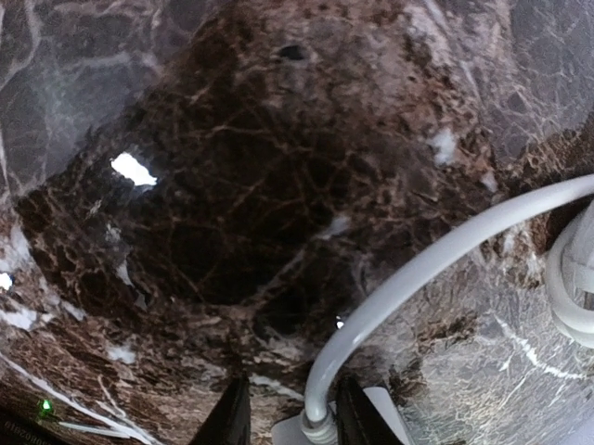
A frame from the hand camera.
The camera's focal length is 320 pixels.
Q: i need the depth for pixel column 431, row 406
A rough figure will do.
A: 0.12 m
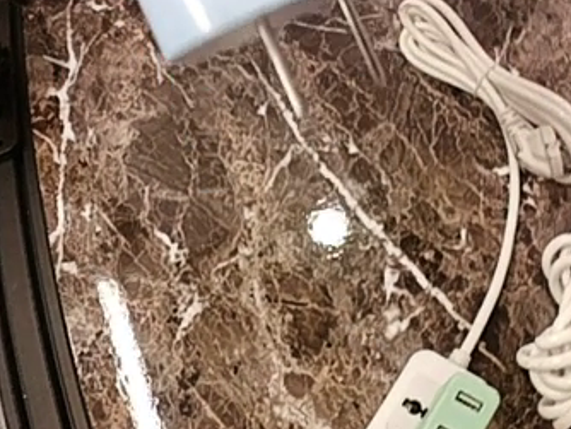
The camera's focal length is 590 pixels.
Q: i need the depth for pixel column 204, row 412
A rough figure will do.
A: 0.33 m
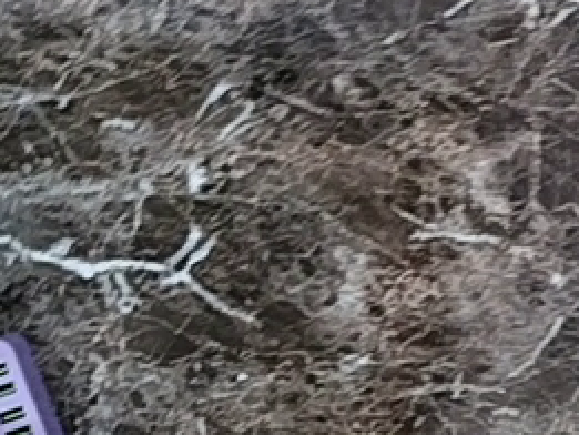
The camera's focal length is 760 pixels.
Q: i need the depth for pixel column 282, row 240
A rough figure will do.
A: 0.38 m
